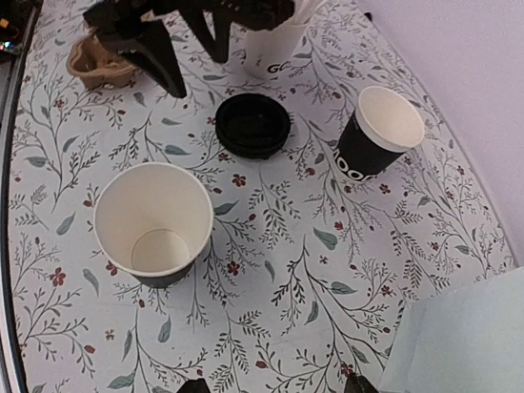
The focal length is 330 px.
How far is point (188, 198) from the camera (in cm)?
25.7
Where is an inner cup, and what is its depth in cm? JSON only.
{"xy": [388, 118], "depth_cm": 34.5}
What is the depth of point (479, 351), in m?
0.208
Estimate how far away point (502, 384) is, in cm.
16.8
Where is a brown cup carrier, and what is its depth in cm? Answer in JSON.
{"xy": [91, 62], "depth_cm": 36.9}
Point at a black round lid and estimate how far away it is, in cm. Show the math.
Location: (252, 123)
Endpoints: (216, 123), (290, 128)
Span in the image = √((290 − 216)² + (128 − 123)²) = 74 px
True span ≈ 8.8 cm
Distance from the camera = focal length × true span / span in the image = 330 × 8.8 / 74 = 39.2 cm
